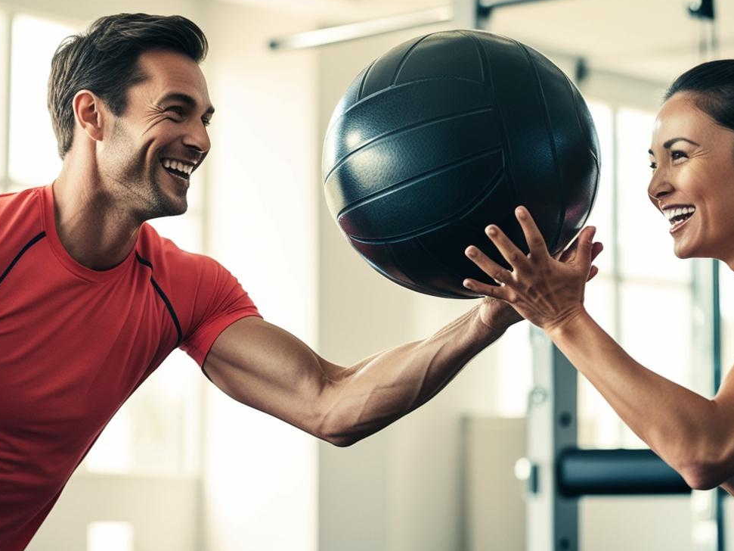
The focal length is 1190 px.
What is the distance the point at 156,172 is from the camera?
2242 mm

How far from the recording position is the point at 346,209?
73.3 inches

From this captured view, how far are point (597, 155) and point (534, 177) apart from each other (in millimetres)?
202

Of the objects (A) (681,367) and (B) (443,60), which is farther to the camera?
(A) (681,367)

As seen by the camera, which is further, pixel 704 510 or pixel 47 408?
pixel 704 510

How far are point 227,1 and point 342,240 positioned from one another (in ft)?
4.23

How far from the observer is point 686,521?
552 centimetres

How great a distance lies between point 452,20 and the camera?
11.9ft

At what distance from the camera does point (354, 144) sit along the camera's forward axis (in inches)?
72.4

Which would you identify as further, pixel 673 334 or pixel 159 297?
pixel 673 334

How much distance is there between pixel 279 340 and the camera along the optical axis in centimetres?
230

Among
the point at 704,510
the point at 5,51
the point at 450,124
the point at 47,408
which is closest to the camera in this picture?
the point at 450,124

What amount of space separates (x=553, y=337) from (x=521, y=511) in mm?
3922

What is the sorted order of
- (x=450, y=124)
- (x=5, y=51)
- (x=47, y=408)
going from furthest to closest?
(x=5, y=51), (x=47, y=408), (x=450, y=124)

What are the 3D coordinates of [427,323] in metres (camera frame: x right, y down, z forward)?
(0.29, 0.23, 5.61)

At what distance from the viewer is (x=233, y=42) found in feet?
18.5

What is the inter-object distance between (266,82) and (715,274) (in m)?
2.64

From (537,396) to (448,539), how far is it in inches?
94.4

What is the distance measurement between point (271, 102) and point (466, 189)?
386 cm

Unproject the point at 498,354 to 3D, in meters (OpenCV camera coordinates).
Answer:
(0.65, 0.39, 5.91)

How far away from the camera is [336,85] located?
5.36 m

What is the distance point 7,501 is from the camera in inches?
85.8

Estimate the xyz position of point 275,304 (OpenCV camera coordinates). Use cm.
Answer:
(-41, 13, 538)
